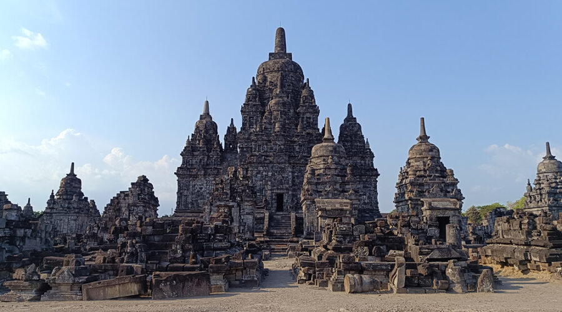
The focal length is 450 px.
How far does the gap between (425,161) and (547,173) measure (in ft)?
49.0

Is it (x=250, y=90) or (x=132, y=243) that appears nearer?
(x=132, y=243)

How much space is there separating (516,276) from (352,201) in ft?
42.7

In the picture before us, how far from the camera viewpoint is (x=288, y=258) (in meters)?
21.3

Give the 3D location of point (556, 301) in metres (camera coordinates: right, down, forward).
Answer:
(6.16, 3.25, 10.09)

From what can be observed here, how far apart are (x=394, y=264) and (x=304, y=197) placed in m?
17.0

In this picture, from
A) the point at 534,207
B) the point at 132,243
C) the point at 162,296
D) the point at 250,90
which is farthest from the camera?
the point at 250,90

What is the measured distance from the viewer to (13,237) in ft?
55.9

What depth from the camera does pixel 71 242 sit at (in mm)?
20906

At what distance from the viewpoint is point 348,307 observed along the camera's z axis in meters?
9.11

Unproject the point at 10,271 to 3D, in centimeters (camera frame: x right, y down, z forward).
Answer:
(-821, 351, 1366)

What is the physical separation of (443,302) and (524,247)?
7580 mm

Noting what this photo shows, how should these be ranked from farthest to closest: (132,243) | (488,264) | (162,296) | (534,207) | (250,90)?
(250,90), (534,207), (488,264), (132,243), (162,296)

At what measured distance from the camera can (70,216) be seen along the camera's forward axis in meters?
38.5

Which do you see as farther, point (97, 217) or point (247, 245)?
point (97, 217)

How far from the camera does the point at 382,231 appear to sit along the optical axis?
581 inches

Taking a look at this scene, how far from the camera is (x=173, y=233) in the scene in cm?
1430

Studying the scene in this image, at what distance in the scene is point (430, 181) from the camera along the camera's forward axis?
27453 millimetres

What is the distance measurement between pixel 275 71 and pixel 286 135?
9.81m

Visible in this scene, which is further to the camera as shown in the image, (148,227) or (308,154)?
(308,154)

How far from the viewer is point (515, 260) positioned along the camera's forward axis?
15.4 meters

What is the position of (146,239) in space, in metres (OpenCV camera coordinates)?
(-4.15, 2.59, 13.90)

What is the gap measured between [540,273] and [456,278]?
17.0ft
